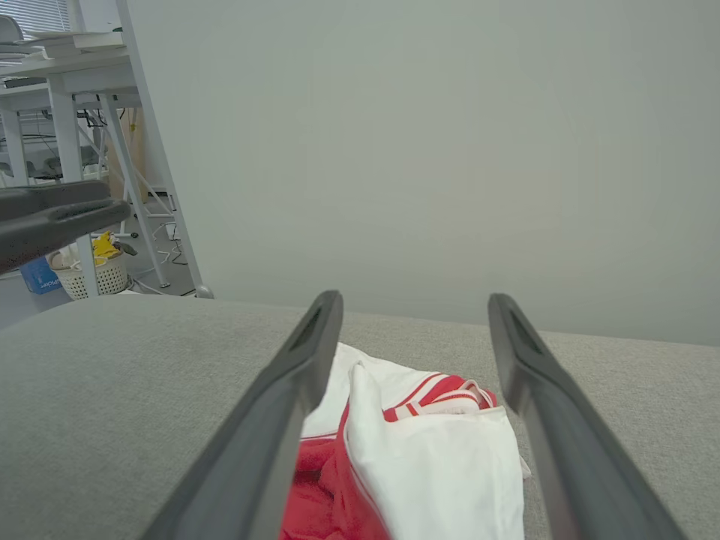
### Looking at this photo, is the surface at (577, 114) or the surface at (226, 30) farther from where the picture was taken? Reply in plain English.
Of the surface at (577, 114) and the surface at (226, 30), the more remote from the camera is the surface at (226, 30).

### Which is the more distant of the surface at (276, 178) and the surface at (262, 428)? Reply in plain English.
Of the pair the surface at (276, 178) and the surface at (262, 428), the one farther out is the surface at (276, 178).

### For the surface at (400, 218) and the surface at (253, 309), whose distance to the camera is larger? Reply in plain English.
Between the surface at (253, 309) and the surface at (400, 218), the one that lies farther from the camera is the surface at (400, 218).

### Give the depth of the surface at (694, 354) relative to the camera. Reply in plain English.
The distance from the camera to the surface at (694, 354) comes out to 0.344 m.

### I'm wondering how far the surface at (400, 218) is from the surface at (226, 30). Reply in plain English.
The vector from the surface at (226, 30) to the surface at (400, 218) has a length of 0.429 m.

